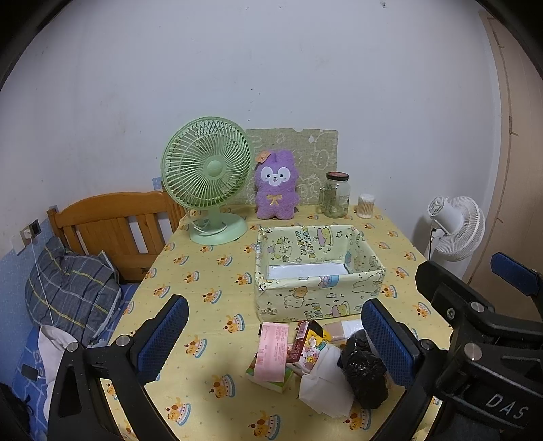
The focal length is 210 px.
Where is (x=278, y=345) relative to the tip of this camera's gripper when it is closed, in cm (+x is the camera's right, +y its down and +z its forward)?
(0.7, 11.3, 12.6)

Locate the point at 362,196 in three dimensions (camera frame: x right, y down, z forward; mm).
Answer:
(297, -136, 645)

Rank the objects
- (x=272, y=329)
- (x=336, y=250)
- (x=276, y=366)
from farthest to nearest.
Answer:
1. (x=336, y=250)
2. (x=272, y=329)
3. (x=276, y=366)

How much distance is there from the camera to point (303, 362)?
22.3cm

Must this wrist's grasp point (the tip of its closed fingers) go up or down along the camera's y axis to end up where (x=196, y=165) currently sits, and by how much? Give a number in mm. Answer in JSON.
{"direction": "up", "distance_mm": 185}

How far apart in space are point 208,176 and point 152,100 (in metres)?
0.474

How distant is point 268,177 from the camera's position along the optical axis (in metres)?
0.628

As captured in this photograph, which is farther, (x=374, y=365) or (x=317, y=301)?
(x=317, y=301)

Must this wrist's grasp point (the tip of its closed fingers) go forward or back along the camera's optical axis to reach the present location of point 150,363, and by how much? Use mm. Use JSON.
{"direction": "back", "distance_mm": 67}

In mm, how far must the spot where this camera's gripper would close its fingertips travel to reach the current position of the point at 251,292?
274

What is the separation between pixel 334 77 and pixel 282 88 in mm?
184

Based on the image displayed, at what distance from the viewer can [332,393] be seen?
18.6 cm

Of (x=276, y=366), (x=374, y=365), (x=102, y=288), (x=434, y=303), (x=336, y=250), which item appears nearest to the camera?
(x=434, y=303)

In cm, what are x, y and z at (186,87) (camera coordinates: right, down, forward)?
(-29.4, -50.3, 52.3)

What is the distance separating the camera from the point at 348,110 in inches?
23.20

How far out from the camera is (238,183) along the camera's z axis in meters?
0.486

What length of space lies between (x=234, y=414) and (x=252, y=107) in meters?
0.756

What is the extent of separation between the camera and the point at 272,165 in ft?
2.071

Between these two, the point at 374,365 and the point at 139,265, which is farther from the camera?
the point at 139,265

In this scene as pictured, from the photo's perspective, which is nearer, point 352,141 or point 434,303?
point 434,303

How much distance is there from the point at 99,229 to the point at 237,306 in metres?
0.858

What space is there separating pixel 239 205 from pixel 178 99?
1.497ft

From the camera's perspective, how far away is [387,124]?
1.994 feet

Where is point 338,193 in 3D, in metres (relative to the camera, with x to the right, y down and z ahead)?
(0.204, -0.135, 0.625)

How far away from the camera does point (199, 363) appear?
0.841 feet

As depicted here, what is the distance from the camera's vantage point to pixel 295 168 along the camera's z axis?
2.104 feet

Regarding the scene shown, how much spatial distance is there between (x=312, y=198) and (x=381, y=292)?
0.466 metres
